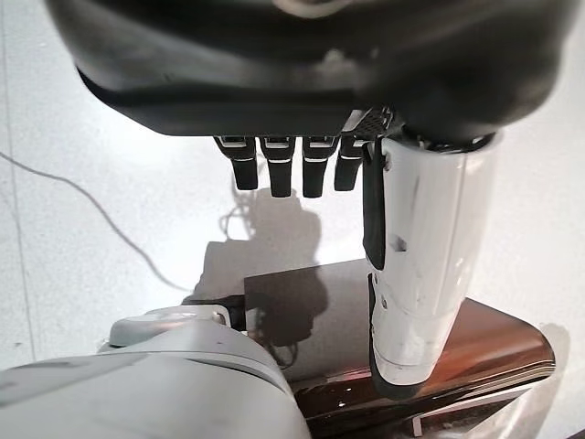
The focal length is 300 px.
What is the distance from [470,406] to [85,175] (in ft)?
2.089

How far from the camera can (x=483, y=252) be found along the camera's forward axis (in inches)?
25.03

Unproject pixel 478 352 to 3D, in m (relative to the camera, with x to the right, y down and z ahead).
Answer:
(0.147, 0.114, 0.244)

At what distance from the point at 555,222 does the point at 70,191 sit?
3.239 ft

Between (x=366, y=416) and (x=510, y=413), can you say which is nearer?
(x=366, y=416)

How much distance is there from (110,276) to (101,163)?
20.3cm

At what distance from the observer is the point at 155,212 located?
0.539m

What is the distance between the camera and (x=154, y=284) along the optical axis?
0.523 meters

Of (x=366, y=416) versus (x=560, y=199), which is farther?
(x=560, y=199)

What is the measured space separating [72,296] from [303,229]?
0.416 meters

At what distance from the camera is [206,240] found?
21.52 inches

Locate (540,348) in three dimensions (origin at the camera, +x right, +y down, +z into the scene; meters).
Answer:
(0.200, 0.112, 0.246)

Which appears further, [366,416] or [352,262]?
[352,262]

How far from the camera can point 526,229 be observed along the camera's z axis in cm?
65.4

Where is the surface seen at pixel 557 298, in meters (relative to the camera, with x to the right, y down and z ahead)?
(0.560, 0.183, 0.644)

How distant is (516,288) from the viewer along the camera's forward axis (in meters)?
0.638

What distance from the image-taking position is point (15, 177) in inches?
20.20

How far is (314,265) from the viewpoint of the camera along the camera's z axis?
0.574 metres

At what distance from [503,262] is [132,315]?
74.0 centimetres

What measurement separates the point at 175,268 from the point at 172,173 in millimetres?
175

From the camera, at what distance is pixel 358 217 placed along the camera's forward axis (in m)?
0.595
